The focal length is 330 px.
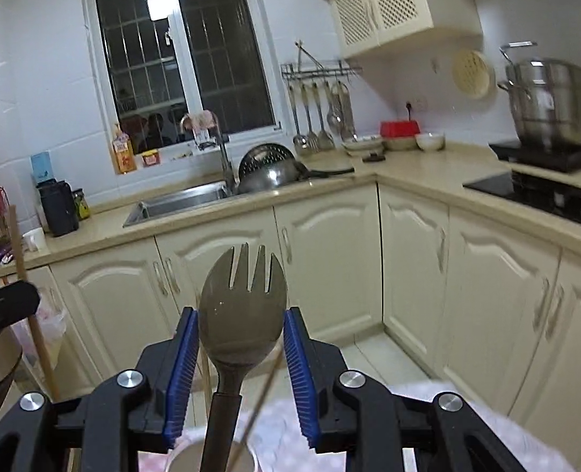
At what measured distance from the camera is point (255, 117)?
1705 mm

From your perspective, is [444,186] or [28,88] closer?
[444,186]

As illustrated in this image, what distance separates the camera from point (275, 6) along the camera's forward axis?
57.57 inches

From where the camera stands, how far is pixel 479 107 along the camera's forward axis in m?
1.233

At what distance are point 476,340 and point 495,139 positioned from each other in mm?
868

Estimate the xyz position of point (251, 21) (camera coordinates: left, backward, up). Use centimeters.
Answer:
(17.2, -153.1, 116.7)

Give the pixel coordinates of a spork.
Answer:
[239,301]

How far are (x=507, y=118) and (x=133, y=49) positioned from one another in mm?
1799

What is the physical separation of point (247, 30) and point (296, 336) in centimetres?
185.2

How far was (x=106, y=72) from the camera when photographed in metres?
1.366

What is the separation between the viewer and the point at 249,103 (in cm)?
167.4

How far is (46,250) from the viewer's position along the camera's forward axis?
1.002 meters

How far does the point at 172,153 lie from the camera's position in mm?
1587

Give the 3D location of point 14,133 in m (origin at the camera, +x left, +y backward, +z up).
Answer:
(1.297, -1.120, 0.500)

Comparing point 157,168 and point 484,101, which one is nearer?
point 484,101

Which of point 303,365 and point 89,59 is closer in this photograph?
point 303,365

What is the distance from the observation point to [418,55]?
4.794 feet

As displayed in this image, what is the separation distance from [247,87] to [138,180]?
2.480ft
